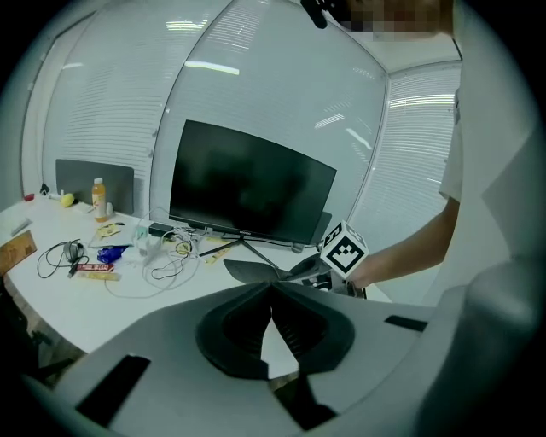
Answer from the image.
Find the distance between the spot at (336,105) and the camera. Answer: 548 millimetres from the camera.
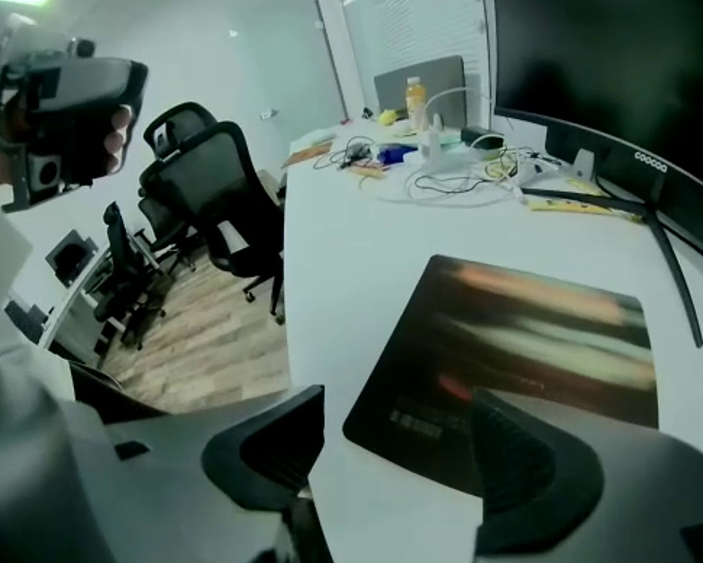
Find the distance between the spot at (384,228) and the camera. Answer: 309 millimetres from the camera.
